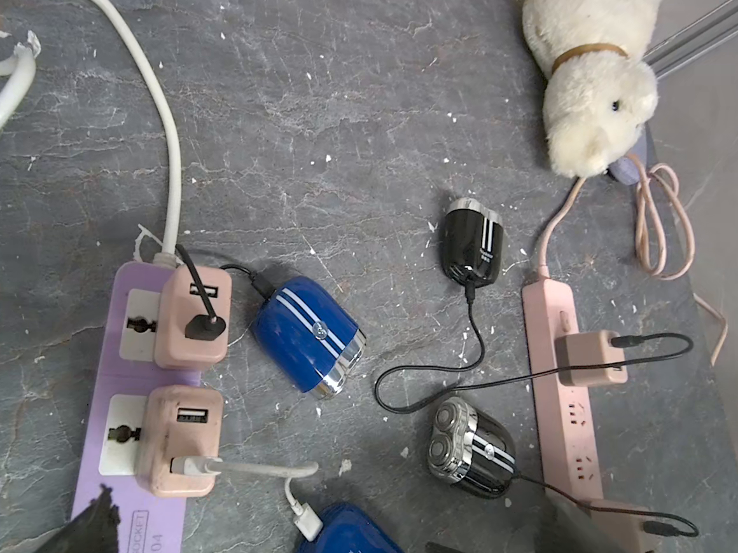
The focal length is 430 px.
**Question:** Less than 370 mm between the lens and the scuffed pink adapter at column 180, row 438?
**Answer:** yes

**Question:** What distance is there between pixel column 501, row 321 and the scuffed pink adapter at column 180, row 438?
**Answer:** About 321 mm.

**Question:** Need depth of the pink strip at column 570, row 423 from the camera.
**Answer:** I'd say 389 mm.

